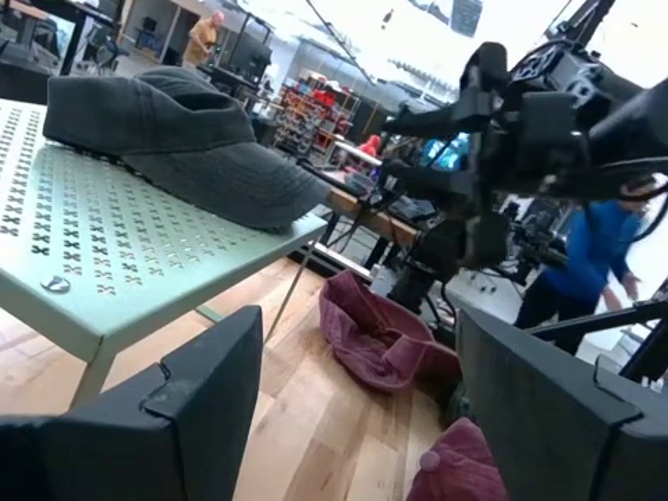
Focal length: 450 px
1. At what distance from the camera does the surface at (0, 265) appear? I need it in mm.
Depth: 142 mm.
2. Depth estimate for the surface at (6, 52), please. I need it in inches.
Somewhere near 117.1 in.
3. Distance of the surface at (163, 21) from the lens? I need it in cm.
358.4 cm or so.
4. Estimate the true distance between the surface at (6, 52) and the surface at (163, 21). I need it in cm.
That's roughly 116.4 cm.
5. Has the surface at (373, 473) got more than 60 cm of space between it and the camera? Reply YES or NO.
NO
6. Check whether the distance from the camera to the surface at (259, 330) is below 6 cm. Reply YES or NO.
NO
